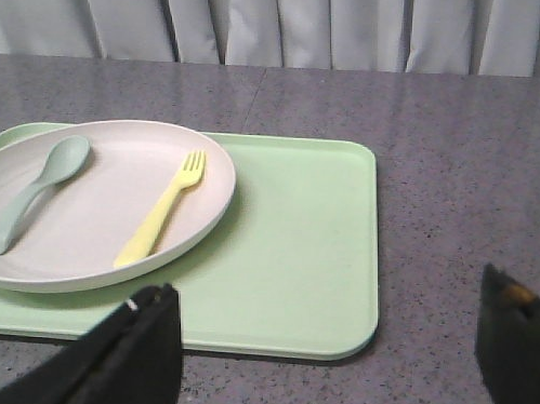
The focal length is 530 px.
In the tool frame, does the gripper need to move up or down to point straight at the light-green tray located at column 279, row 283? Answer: Down.
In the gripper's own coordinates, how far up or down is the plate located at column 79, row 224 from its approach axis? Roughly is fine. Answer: Down by 5 inches.
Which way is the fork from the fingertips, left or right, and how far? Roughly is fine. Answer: Left by 5 inches.
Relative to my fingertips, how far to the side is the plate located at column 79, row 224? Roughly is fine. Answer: Left by 8 inches.
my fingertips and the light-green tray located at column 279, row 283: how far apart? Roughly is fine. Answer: 11 inches.
